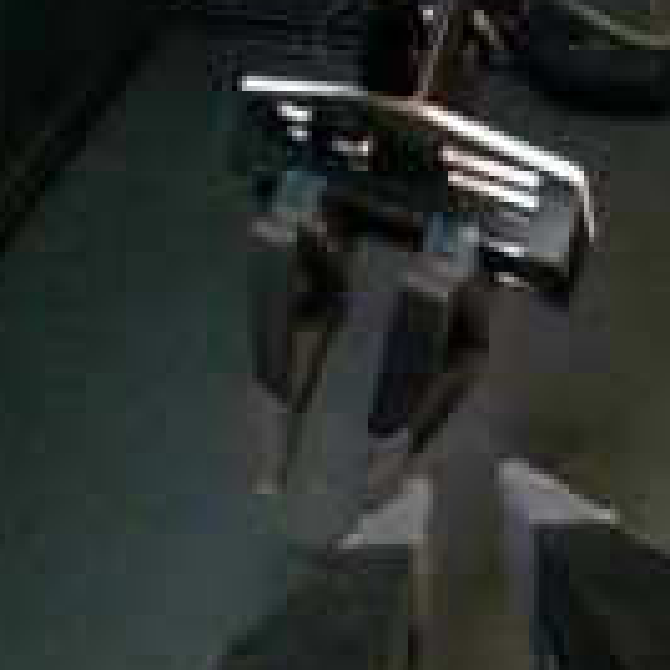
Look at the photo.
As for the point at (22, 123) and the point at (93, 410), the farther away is the point at (22, 123).
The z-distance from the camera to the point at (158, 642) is 38.1 cm.
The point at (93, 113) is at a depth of 68.1 cm.
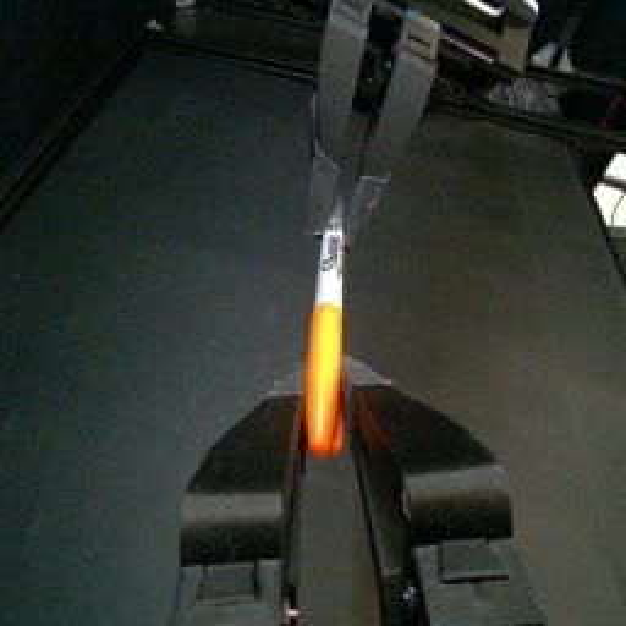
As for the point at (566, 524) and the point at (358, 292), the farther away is the point at (358, 292).
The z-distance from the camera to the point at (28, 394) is 32.7 cm.
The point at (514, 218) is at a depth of 50.7 cm.
